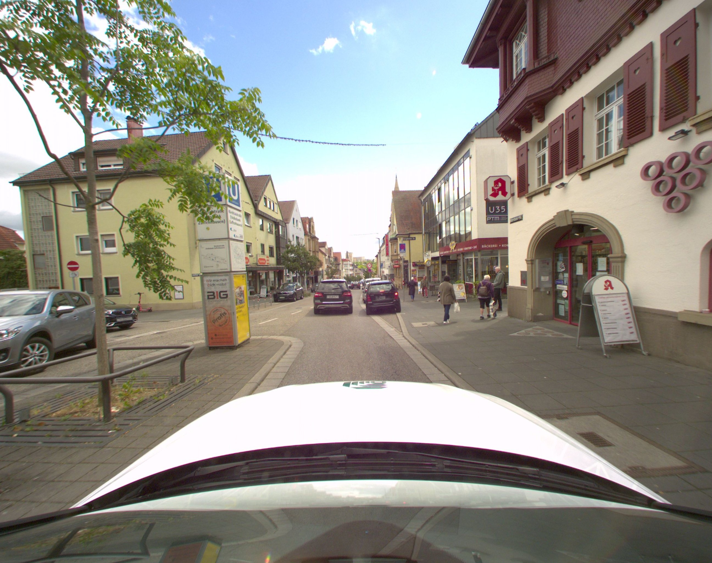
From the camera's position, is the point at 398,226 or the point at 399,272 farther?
the point at 399,272

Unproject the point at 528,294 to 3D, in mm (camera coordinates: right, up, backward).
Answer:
(5095, -445, -8100)

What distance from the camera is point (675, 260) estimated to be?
4267mm

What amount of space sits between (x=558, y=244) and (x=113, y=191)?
9.64 meters

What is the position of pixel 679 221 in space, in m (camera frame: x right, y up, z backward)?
(5.00, 0.91, -4.18)

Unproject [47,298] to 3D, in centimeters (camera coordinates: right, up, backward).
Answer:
(-739, -44, -627)

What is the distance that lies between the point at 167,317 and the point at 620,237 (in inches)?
708

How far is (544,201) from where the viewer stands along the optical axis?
24.1ft

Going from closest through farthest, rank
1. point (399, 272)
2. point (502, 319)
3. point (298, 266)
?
point (502, 319), point (298, 266), point (399, 272)

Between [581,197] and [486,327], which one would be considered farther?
[486,327]

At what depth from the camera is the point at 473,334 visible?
22.6 feet

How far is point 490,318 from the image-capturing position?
351 inches

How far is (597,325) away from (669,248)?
160 centimetres

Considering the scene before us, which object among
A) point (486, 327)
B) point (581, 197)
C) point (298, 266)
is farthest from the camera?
point (298, 266)

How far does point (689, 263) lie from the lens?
4.08m

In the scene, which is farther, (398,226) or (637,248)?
(398,226)

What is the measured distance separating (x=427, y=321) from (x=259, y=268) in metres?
20.2

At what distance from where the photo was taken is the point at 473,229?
18398 millimetres

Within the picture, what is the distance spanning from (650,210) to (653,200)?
0.16m

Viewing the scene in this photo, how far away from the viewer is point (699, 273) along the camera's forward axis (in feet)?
13.2

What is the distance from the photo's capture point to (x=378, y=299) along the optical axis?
12382 mm

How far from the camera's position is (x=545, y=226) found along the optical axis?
23.7ft

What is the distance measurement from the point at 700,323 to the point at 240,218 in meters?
8.65
